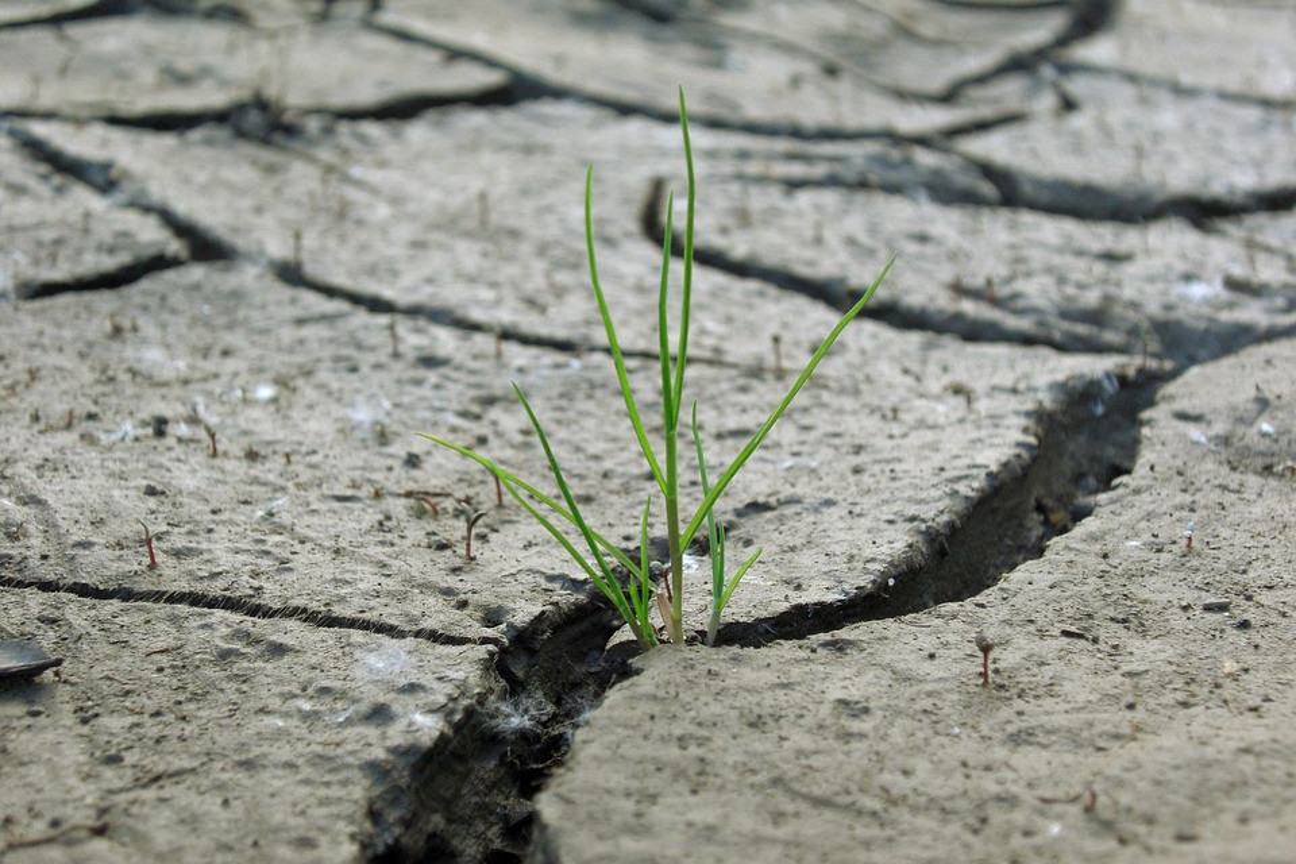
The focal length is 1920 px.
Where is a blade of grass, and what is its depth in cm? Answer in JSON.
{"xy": [689, 272], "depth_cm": 42.2}
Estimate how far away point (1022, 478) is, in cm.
54.4
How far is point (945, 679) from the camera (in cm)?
44.2
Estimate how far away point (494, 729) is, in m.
0.449
